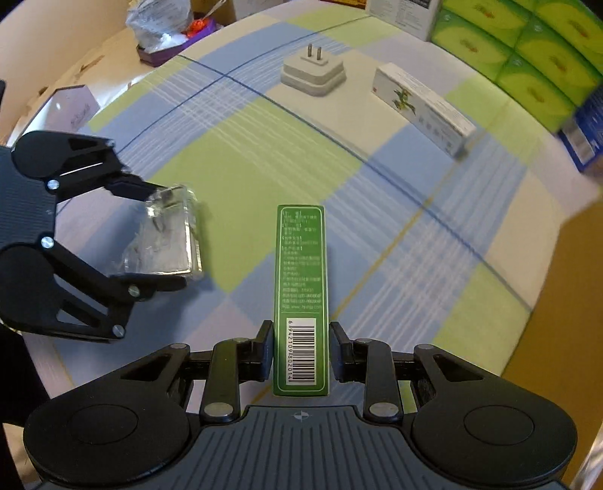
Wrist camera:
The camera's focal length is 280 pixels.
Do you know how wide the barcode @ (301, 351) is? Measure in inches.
about 0.5 in
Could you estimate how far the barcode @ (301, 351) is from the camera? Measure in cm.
about 11.0 cm
